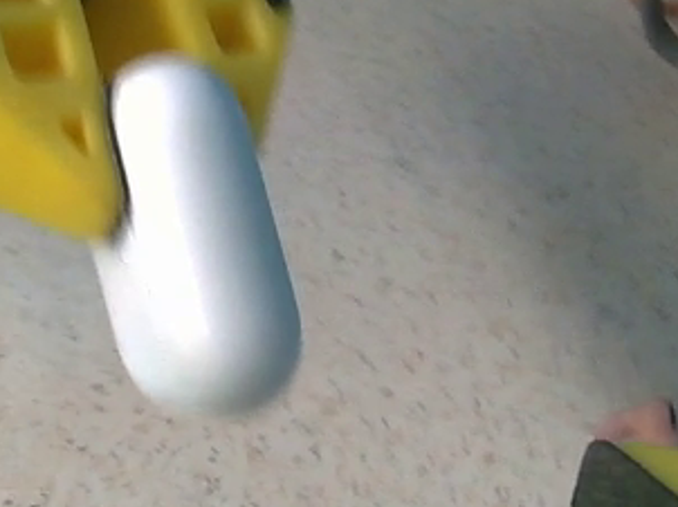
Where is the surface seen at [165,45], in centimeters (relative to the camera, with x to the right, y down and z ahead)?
(-3.1, -3.8, 15.4)

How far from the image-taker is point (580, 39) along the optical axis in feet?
1.538

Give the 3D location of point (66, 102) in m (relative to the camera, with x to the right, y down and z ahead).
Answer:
(-0.042, -0.023, 0.131)

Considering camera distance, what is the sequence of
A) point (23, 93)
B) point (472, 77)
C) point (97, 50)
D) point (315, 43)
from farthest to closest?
point (315, 43) → point (472, 77) → point (97, 50) → point (23, 93)

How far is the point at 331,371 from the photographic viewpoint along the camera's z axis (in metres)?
0.380

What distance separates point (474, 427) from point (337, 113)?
0.616ft

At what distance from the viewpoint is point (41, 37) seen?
0.133 m

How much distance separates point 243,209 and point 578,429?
0.248 meters

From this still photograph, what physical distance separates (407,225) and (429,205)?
1.5 centimetres

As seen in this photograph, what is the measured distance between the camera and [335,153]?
451 mm

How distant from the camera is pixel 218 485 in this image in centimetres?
35.8

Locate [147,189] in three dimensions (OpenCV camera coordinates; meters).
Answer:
(-0.029, -0.010, 0.132)

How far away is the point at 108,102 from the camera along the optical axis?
13.7 cm

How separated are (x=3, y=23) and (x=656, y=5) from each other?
1.083ft

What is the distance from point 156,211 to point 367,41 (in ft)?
1.265

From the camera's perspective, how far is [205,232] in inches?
5.16

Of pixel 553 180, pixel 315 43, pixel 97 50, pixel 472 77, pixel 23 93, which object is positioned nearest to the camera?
pixel 23 93

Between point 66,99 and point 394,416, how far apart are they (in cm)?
25.6

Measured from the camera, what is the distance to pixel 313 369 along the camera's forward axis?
382mm

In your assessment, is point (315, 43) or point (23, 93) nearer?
point (23, 93)

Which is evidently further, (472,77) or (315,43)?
(315,43)

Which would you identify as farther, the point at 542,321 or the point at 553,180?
the point at 553,180

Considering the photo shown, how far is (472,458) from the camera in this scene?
34.9cm
